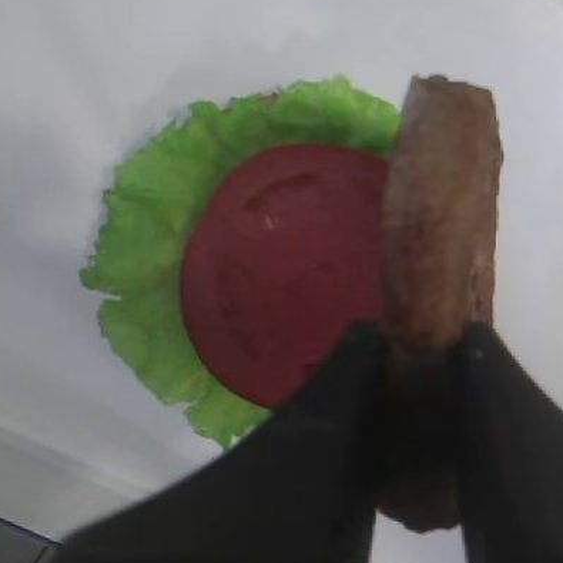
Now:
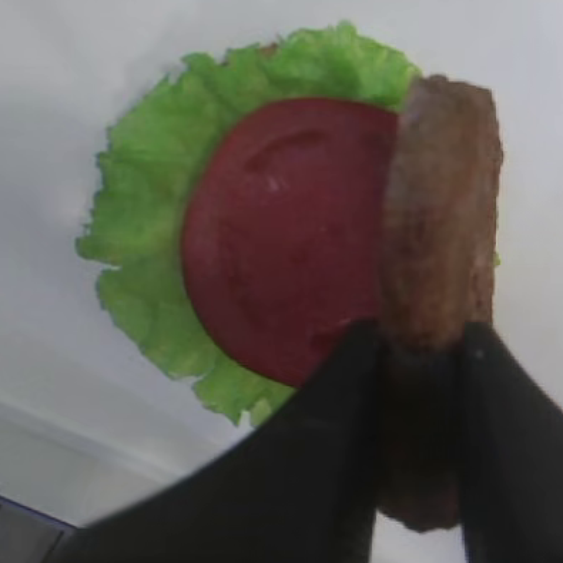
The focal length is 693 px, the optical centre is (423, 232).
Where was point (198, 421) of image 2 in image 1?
[188, 446]
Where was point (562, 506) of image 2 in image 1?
on the gripper
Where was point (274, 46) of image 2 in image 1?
[274, 96]
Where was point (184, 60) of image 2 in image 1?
[190, 107]
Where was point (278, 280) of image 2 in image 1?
[271, 311]
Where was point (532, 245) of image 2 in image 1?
[509, 284]
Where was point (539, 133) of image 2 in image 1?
[517, 179]
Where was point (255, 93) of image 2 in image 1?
[255, 138]
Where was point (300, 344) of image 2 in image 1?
[289, 372]
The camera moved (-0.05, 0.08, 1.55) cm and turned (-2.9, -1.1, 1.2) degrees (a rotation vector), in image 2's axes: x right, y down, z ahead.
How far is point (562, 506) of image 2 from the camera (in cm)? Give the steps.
Same point in image 1: it moves with the camera, so can't triangulate
Depth ≈ 6.3 cm
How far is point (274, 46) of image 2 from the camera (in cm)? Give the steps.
Same point in image 1: (274, 96)
Lens distortion: small
Corrected for the turn = (274, 96) rotated by (2.9, 1.1, -1.2) degrees = (283, 63)
Disparity in y = 63 − 46 = 17 px
Pixels from centre = 63 − 232 = -169 px
Depth = (focal length × move down − pixels from centre × move ahead) ÷ disparity = (693 × 0.08 − (-169) × 1.55) ÷ 17 = (55.44 − (-261.95)) ÷ 17 = 317.39 ÷ 17 = 18.7 cm
